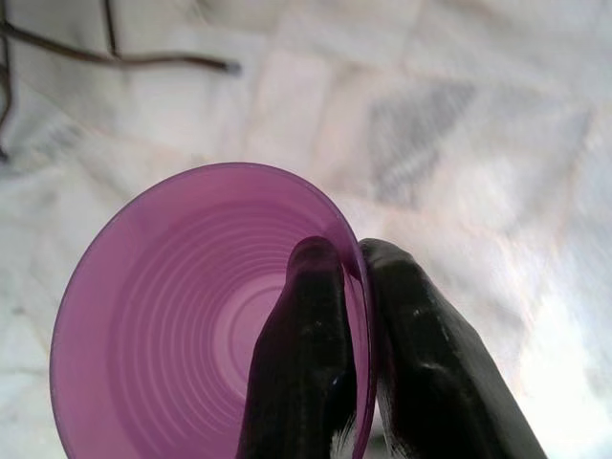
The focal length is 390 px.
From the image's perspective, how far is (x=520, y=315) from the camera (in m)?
0.59

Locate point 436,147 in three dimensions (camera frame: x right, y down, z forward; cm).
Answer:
(23.2, -13.5, 67.4)

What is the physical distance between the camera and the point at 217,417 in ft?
0.41

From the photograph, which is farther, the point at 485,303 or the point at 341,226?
the point at 485,303

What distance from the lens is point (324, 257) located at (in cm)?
7.9

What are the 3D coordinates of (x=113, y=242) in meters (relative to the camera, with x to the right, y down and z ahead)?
(-0.059, 0.006, 0.118)

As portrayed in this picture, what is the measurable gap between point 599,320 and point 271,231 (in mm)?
639

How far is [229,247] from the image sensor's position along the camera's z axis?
0.462 feet

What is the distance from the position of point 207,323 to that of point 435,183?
590 millimetres

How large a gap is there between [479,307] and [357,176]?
30.1 centimetres

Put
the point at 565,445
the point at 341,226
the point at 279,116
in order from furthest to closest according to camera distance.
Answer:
the point at 279,116
the point at 565,445
the point at 341,226

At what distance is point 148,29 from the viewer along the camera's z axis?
2.960 ft

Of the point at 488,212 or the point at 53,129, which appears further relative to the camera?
the point at 53,129

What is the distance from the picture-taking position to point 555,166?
623 millimetres

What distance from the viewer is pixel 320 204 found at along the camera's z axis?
9.9 centimetres

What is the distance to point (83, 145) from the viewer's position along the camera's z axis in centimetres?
88.8

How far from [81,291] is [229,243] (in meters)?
0.05
